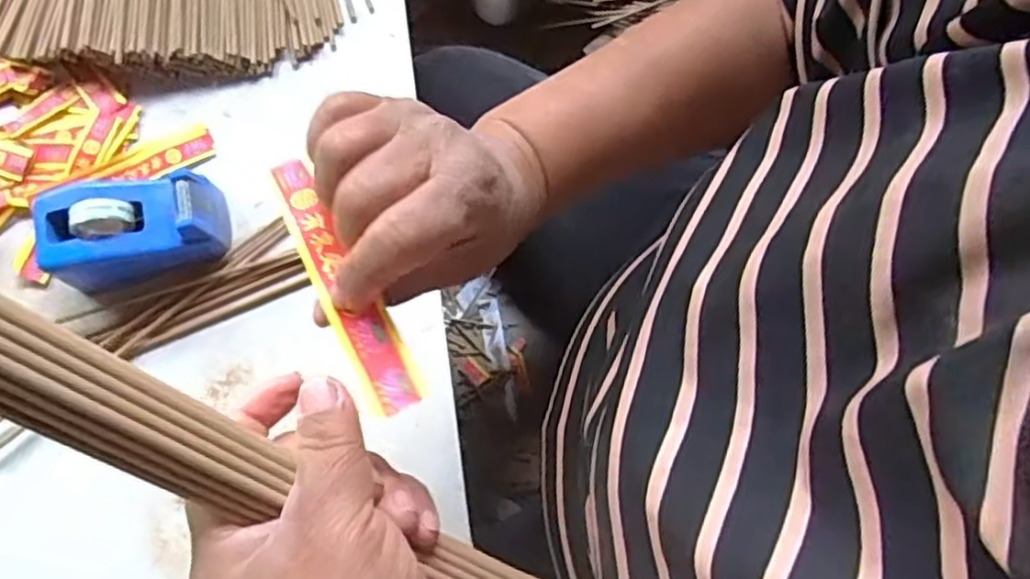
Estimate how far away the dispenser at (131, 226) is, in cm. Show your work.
Endpoints: (34, 245), (232, 227)
Actual size ~ 12.4 cm
Size in pixels = sqrt((232 - 34)**2 + (245 - 227)**2) = 199 px
Focal length ~ 690 px
Depth = focal length * actual size / size in pixels = 690 * 12.4 / 199 = 43.0 cm
